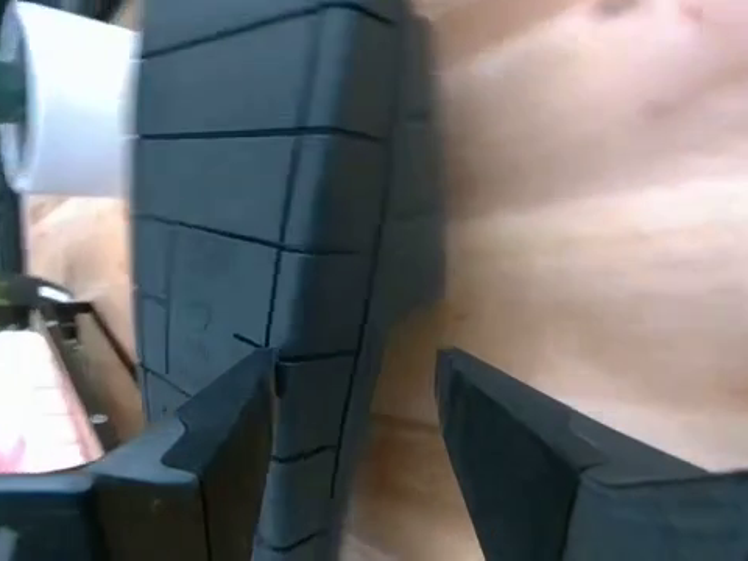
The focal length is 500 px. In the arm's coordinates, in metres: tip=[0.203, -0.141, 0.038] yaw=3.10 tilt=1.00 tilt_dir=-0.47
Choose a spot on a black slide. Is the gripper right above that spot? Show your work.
Black slide: at (289, 239)
Where the gripper would land: (502, 348)
Error right in the image ~ -0.018 m
Error up in the image ~ 0.028 m
Image right, in the arm's axes = (cos(yaw), sin(yaw)) = (cos(3.10), sin(3.10)) = (-0.999, 0.042)
Image up, in the arm's axes = (-sin(yaw), cos(yaw)) = (-0.042, -0.999)
Move = error right * image right + error up * image up = -0.018 * (-0.999, 0.042) + 0.028 * (-0.042, -0.999) = (0.017, -0.029) m
New position = tip + move = (0.203, -0.141) + (0.017, -0.029) = (0.220, -0.170) m
Length of the move = sqrt(0.017**2 + (-0.029)**2) = 0.034 m
Lined up (within 0.02 m)? 0.034 >= 0.02, so no
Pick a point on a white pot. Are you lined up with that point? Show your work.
White pot: at (63, 148)
Where the gripper would land: (502, 348)
Error right in the image ~ -0.189 m
Error up in the image ~ 0.082 m
Image right, in the arm's axes = (cos(yaw), sin(yaw)) = (cos(3.10), sin(3.10)) = (-0.999, 0.042)
Image up, in the arm's axes = (-sin(yaw), cos(yaw)) = (-0.042, -0.999)
Move = error right * image right + error up * image up = -0.189 * (-0.999, 0.042) + 0.082 * (-0.042, -0.999) = (0.185, -0.090) m
New position = tip + move = (0.203, -0.141) + (0.185, -0.090) = (0.388, -0.231) m
Length of the move = sqrt(0.185**2 + (-0.090)**2) = 0.206 m
Lined up (within 0.02 m)? 0.206 >= 0.02, so no
